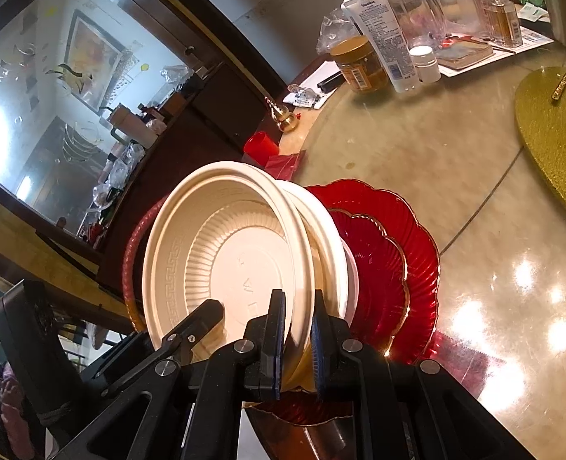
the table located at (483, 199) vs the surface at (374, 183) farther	the surface at (374, 183)
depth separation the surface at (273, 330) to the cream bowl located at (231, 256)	9.9 cm
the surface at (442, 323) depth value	17.6 cm
